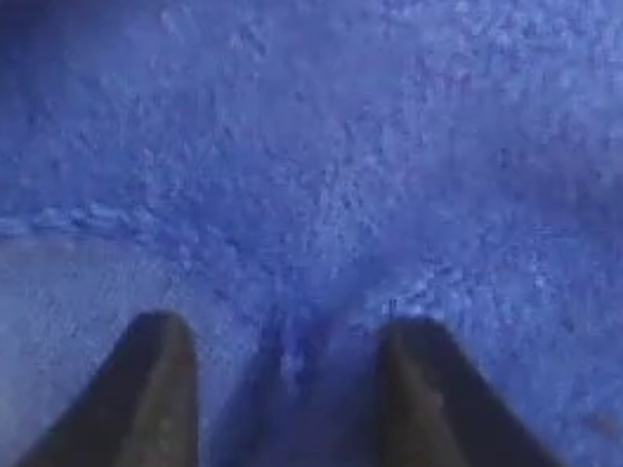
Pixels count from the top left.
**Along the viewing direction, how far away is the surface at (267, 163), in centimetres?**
11.9 centimetres

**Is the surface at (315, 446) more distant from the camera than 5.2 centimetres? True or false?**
True

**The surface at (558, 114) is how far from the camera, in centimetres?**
11.0 centimetres

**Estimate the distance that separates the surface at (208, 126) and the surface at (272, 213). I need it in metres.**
0.011 metres

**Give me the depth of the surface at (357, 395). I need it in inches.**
4.8 inches

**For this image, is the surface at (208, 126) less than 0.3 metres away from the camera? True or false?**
True

